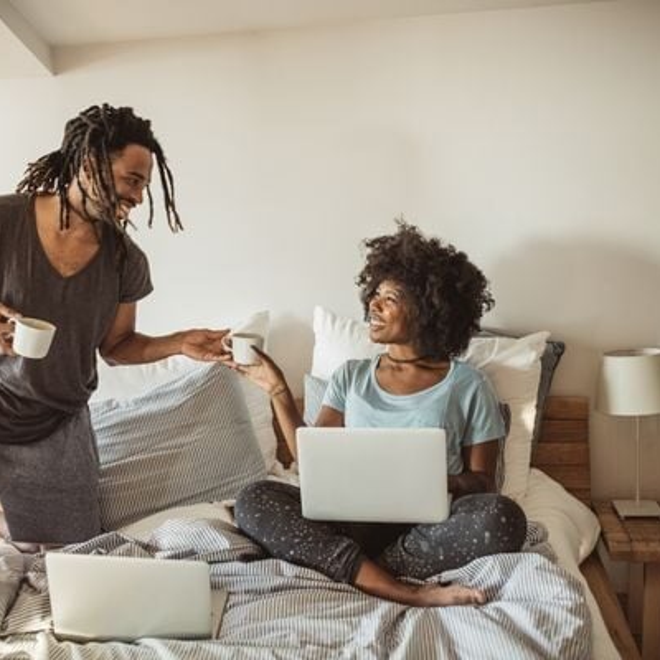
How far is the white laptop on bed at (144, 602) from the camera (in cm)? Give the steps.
Edges: (48, 595), (221, 606)
Actual size ~ 29.6 cm
Size in the image = sqrt((221 - 48)**2 + (606 - 595)**2) = 173 px
Focal length ~ 740 px
Distance = focal length * actual size / size in the image = 740 * 29.6 / 173 = 126.6 cm
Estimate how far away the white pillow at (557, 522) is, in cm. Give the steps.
Edges: (526, 490), (595, 546)
Actual size ~ 23.7 cm
Size in the image = sqrt((595 - 526)**2 + (546 - 490)**2) = 89 px
Distance = focal length * actual size / size in the image = 740 * 23.7 / 89 = 197.1 cm
